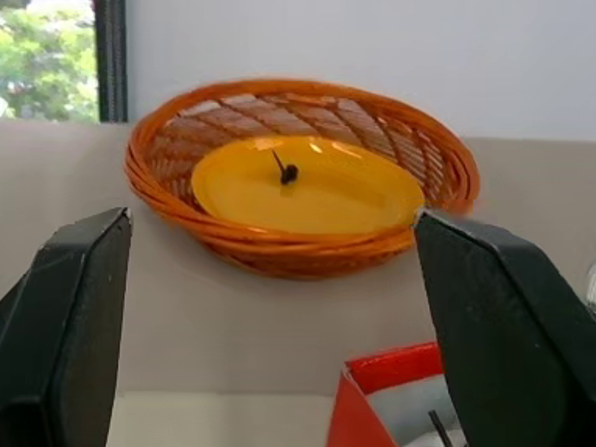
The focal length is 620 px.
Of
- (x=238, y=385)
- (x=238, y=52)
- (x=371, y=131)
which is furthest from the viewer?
(x=238, y=52)

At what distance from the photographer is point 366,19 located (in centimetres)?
76.3

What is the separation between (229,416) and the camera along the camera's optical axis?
0.34 m

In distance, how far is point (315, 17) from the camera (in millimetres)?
758

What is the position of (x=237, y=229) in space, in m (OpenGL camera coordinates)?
(-0.039, -0.004, -0.380)

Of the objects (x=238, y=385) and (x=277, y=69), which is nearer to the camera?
(x=238, y=385)

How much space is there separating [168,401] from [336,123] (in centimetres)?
32.4

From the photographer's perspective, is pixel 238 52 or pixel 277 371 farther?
pixel 238 52

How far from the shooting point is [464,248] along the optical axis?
87 millimetres

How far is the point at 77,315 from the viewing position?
66 mm

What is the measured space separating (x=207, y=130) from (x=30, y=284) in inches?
19.16

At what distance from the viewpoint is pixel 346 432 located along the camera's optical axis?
0.920ft

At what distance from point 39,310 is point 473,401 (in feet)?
0.19

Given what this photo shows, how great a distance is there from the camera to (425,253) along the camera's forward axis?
0.342ft

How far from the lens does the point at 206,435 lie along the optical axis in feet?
1.07

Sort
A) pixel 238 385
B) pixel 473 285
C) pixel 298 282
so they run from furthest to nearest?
pixel 298 282
pixel 238 385
pixel 473 285

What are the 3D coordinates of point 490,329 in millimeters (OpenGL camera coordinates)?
(24, -13, -80)

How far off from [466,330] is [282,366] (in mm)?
298

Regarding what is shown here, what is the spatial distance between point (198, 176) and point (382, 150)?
0.559 ft

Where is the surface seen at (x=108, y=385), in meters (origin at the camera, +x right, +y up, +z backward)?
(-0.026, -0.022, -0.081)

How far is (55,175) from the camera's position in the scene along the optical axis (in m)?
0.52

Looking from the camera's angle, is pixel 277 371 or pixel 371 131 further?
pixel 371 131

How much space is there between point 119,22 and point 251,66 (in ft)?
0.58
